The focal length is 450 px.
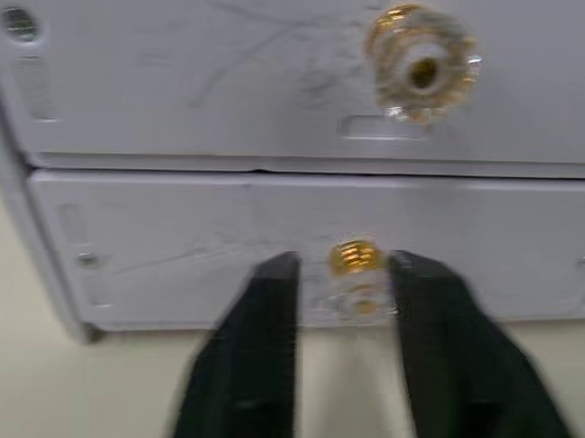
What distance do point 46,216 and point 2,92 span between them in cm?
3.0

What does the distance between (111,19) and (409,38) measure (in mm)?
54

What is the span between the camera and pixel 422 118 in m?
0.086

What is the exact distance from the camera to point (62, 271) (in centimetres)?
11.7

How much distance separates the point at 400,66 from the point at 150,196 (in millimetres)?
61

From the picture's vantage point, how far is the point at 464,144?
96 millimetres

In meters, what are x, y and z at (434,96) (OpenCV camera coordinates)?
(0.026, -0.023, 0.082)

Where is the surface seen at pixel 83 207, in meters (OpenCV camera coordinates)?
(-0.048, -0.003, 0.104)

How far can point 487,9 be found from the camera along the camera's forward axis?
0.080m

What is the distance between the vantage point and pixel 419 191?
0.104 meters

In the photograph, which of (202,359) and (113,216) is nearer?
(202,359)

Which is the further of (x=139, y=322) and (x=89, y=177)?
(x=139, y=322)

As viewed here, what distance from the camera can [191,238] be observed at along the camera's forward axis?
0.110m

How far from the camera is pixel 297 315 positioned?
0.078 meters

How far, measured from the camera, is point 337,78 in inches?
3.43

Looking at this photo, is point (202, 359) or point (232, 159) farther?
point (232, 159)

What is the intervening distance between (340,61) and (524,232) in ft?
0.220

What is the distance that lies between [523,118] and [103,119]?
87mm

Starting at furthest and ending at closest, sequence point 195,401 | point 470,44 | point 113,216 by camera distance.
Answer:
point 113,216
point 470,44
point 195,401

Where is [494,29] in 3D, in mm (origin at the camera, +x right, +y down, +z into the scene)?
(38, -35, 82)

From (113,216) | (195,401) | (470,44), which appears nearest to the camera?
(195,401)

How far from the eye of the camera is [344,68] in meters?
0.086
